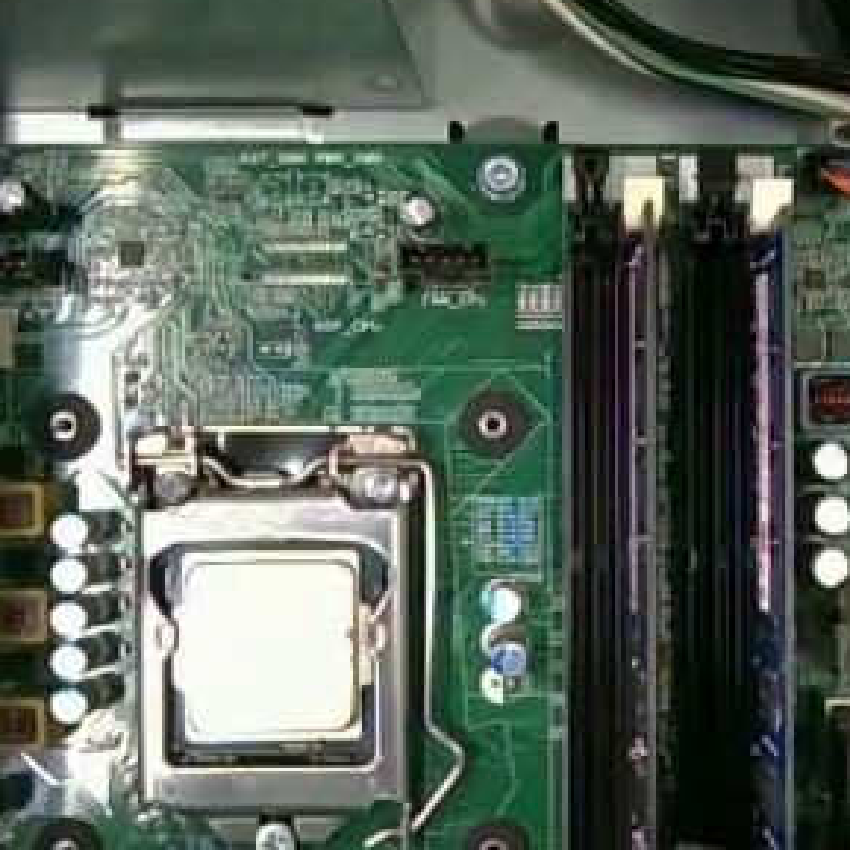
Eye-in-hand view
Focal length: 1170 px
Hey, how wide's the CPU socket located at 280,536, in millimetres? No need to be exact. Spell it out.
Forty-seven millimetres.

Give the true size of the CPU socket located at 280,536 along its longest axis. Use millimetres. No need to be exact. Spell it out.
Sixty-seven millimetres.

